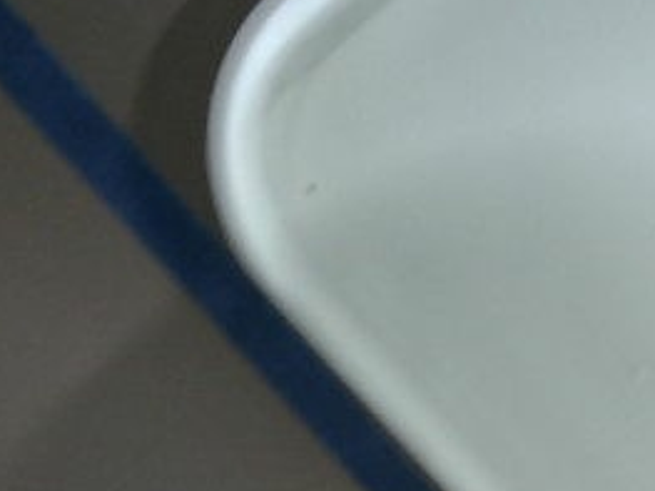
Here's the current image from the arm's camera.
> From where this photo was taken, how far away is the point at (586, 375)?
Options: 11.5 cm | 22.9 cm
22.9 cm
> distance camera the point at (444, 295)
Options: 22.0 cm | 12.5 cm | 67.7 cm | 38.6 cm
22.0 cm
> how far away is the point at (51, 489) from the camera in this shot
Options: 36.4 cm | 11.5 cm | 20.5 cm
20.5 cm
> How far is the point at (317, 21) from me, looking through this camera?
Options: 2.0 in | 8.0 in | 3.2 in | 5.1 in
8.0 in
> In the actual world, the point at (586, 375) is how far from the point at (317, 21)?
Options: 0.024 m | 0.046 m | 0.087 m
0.087 m
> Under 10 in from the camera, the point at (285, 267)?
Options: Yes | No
Yes
